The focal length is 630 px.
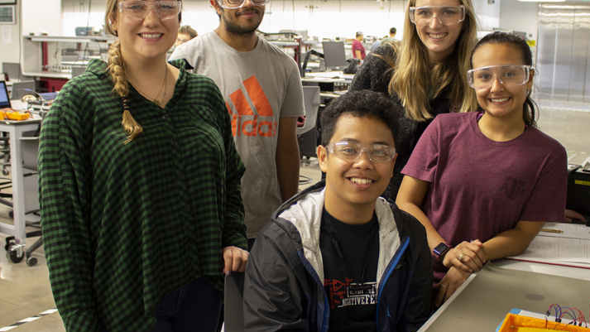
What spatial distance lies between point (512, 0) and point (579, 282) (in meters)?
19.0

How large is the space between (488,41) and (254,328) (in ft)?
3.29

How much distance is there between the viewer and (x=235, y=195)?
1.57m

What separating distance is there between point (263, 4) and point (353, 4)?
17.4 m

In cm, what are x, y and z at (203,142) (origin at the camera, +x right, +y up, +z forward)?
(-20, 5, 140)

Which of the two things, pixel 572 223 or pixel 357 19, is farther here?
pixel 357 19

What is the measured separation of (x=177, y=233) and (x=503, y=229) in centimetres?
93

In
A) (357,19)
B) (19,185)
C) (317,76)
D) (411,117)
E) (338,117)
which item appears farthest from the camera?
(357,19)

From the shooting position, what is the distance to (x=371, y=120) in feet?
4.75

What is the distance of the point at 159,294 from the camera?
4.34ft

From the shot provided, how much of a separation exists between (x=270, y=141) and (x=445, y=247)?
2.16 feet

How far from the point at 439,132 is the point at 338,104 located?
428mm

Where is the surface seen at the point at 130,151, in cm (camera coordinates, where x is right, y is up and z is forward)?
(-33, 3, 128)

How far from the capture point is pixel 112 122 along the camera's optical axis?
1289 millimetres

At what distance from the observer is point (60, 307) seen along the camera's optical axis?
1233mm

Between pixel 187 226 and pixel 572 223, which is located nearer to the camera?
pixel 187 226

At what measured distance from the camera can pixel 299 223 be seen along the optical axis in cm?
141

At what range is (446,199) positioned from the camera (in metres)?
1.76

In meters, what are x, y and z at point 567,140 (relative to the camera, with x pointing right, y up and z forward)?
(4.00, 0.38, 9.16)

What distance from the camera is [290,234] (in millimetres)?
1389

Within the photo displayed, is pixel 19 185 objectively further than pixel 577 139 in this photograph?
No

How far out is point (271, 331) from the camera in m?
1.32

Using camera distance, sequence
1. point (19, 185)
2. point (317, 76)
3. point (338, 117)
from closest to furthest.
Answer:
point (338, 117), point (19, 185), point (317, 76)
